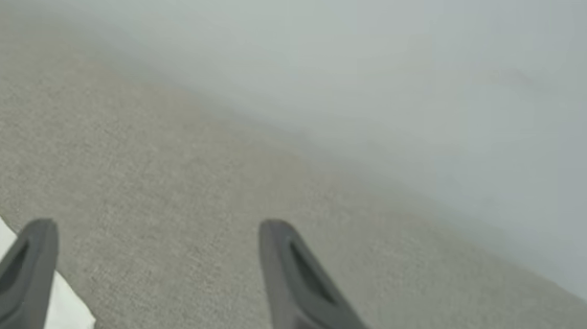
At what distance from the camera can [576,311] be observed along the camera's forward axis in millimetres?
438

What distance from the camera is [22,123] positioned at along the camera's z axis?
32.2cm

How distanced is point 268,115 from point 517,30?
0.235 meters

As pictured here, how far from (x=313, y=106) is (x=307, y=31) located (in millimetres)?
79

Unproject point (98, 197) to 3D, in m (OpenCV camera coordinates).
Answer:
(-0.121, 0.020, 0.305)

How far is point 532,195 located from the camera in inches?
22.01

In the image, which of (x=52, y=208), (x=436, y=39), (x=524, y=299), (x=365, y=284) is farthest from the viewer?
(x=436, y=39)

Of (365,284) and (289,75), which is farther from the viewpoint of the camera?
(289,75)

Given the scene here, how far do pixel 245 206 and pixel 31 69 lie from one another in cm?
19.9

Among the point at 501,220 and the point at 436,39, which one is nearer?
the point at 436,39

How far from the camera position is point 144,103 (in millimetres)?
395

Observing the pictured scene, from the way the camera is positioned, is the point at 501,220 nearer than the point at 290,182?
No

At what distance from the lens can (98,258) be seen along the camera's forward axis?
0.276 metres

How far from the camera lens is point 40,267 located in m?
0.083

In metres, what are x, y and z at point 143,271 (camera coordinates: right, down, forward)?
(-0.085, 0.061, 0.283)

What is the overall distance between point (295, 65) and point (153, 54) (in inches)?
6.42

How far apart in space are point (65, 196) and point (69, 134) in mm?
59

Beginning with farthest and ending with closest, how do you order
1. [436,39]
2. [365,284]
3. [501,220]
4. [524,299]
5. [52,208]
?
1. [501,220]
2. [436,39]
3. [524,299]
4. [365,284]
5. [52,208]

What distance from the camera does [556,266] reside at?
0.598 m

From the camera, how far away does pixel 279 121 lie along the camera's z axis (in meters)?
0.583

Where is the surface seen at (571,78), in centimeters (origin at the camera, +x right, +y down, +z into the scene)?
(22.0, -6.8, 48.8)

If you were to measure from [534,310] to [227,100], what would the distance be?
34.8 centimetres

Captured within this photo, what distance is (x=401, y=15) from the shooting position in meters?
0.489
